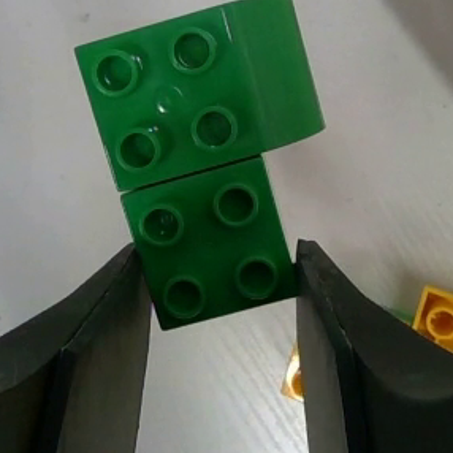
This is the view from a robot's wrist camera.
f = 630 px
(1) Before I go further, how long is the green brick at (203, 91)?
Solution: About 1.8in
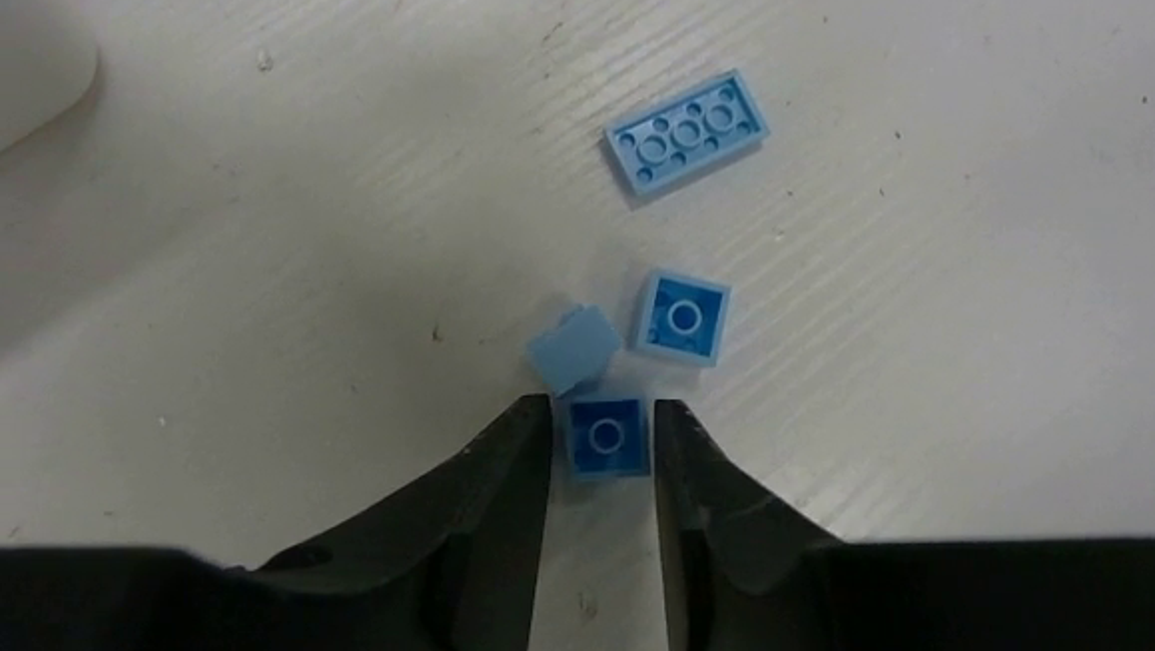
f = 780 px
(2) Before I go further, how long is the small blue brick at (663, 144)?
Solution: About 1.2in
